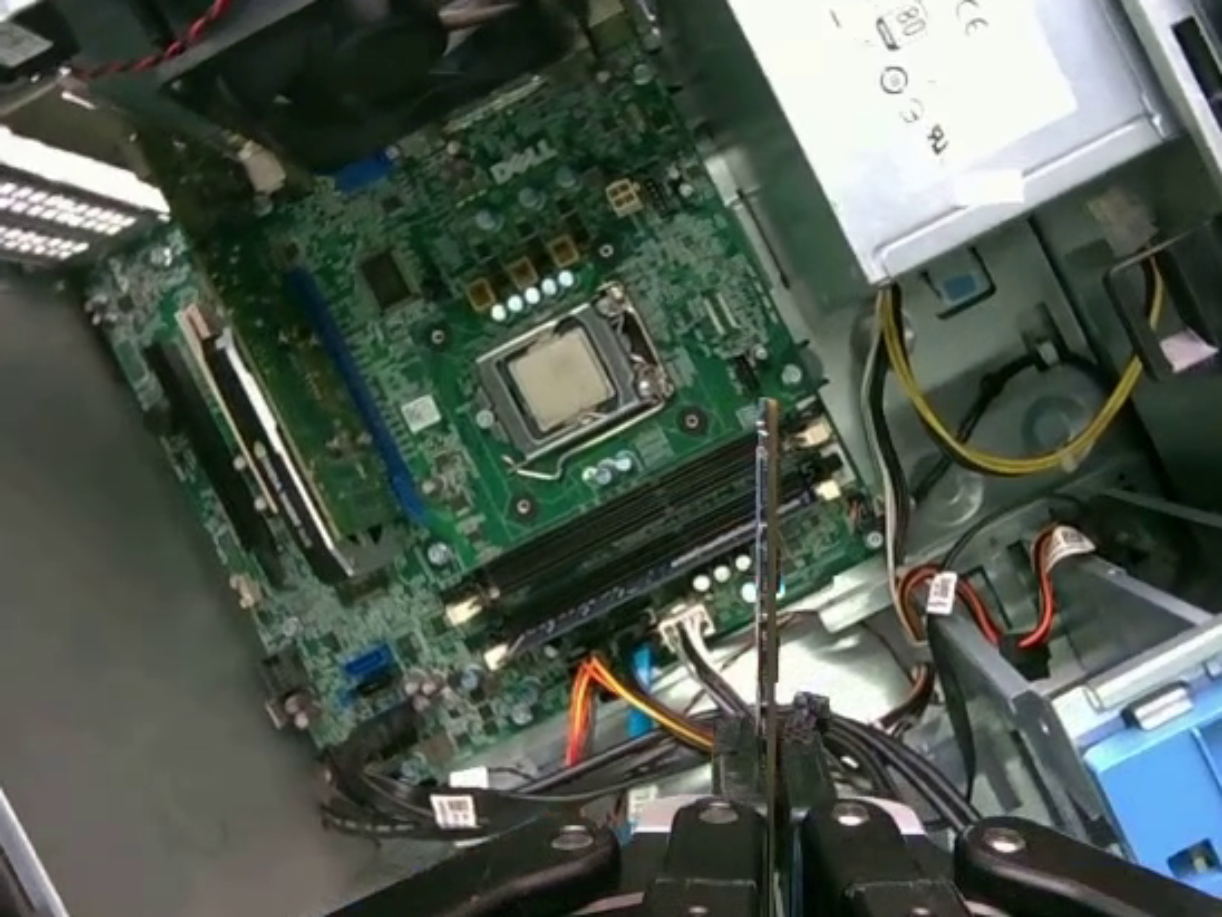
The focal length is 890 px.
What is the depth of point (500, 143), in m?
0.347
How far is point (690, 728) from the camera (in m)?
0.298
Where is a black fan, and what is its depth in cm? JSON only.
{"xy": [340, 52], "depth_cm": 23.8}
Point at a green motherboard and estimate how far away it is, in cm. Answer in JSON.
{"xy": [449, 380], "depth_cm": 34.8}
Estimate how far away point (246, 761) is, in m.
0.314
